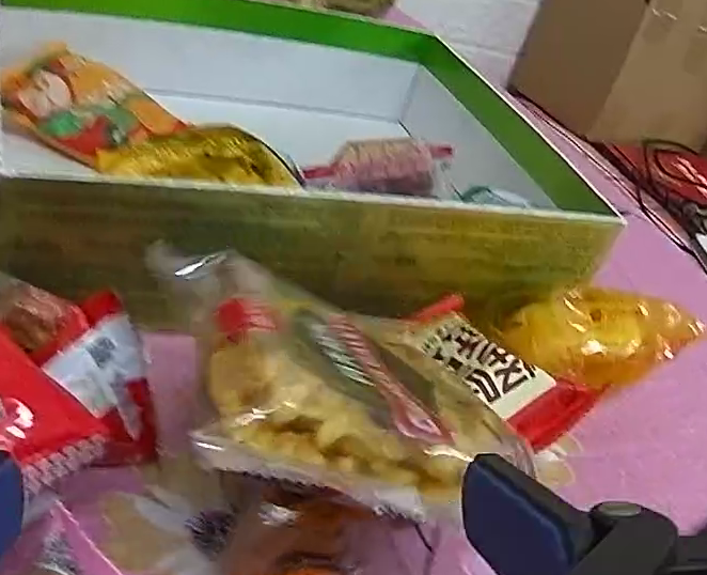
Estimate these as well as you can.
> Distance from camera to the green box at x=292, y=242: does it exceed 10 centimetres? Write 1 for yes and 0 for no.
1
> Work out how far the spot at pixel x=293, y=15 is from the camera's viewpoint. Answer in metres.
It's 0.45 metres away.
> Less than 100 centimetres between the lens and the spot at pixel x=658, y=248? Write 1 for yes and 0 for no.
1
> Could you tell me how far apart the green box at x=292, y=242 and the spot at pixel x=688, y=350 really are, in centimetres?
About 26 centimetres.
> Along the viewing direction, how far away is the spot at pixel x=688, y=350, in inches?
17 inches or so.
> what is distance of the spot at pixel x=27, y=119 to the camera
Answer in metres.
Estimated at 0.35 metres.
